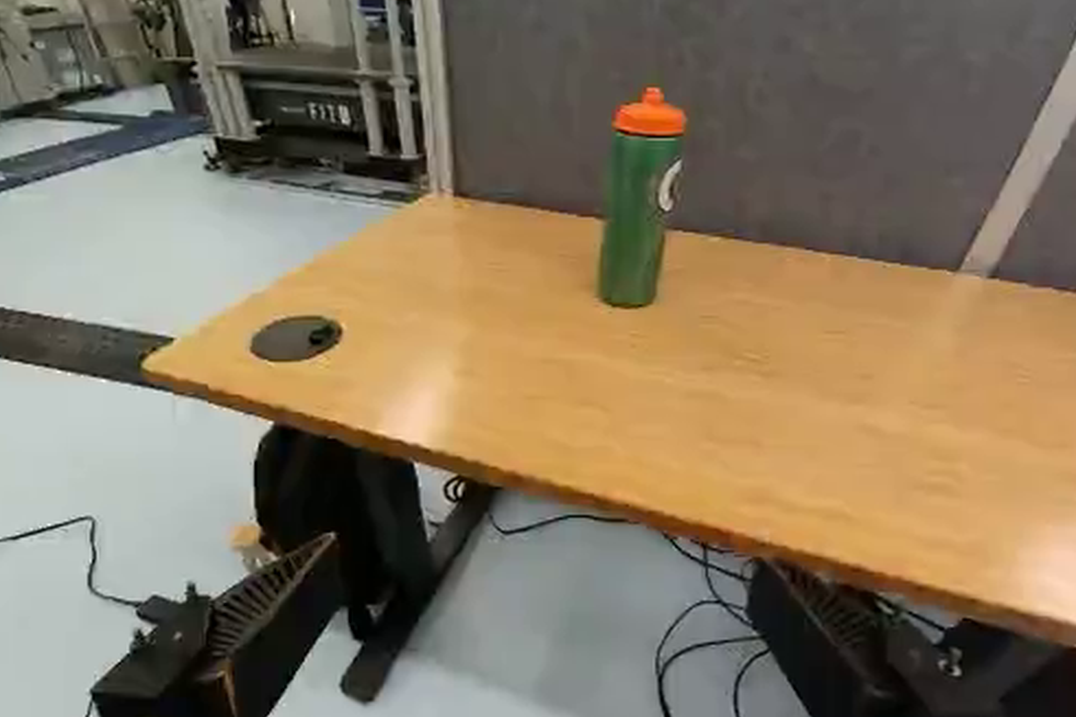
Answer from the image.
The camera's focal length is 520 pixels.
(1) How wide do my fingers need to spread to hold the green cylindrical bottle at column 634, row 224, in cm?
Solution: 6.9
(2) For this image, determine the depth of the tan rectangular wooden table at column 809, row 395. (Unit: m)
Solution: 0.507
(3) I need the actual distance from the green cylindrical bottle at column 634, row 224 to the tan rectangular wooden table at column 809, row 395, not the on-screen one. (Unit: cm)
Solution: 25.5
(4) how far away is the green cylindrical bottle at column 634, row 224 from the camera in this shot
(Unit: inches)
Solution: 22.2
